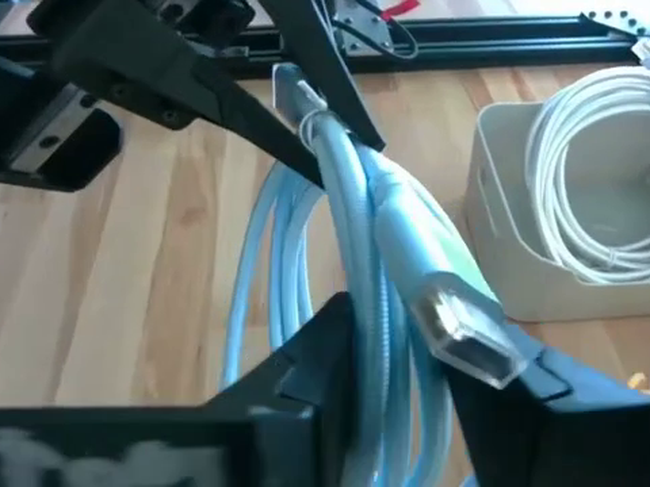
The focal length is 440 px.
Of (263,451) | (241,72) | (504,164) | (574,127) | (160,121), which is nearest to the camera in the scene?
(263,451)

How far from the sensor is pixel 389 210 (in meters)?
0.091

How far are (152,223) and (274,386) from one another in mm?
311

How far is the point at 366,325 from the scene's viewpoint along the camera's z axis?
0.292 feet

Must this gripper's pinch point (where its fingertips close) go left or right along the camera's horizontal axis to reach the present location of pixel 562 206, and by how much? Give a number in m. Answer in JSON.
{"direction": "right", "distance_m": 0.136}

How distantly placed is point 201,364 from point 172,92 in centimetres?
19.8

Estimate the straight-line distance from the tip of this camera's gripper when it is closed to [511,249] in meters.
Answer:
0.157

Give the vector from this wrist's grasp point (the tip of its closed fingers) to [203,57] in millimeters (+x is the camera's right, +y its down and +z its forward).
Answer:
(-52, -68, 11)

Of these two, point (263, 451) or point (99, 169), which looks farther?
point (99, 169)

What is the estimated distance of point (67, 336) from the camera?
29.4 centimetres

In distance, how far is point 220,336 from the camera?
0.289m

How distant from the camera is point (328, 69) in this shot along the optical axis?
0.115 meters

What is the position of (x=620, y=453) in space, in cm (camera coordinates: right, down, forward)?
(3.2, 2.3, 4.4)

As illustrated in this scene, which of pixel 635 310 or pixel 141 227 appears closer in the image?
pixel 635 310

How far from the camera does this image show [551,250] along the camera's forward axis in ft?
0.866

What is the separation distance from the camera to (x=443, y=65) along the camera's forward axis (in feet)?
1.472

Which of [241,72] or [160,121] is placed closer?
[160,121]

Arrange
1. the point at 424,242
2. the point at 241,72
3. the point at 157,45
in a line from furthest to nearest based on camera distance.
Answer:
the point at 241,72
the point at 157,45
the point at 424,242

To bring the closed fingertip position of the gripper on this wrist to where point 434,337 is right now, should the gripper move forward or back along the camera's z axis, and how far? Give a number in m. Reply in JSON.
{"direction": "back", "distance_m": 0.038}

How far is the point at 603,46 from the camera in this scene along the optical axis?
17.65 inches

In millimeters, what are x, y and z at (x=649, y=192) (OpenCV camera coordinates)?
(264, -41, 332)

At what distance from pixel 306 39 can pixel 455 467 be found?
0.748 feet

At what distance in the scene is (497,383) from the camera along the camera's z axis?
0.225 ft

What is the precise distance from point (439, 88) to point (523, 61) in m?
0.104

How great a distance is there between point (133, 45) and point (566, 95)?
0.244 meters

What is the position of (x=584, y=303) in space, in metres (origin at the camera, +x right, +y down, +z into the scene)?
(0.159, 0.037, 0.255)

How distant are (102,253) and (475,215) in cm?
26.9
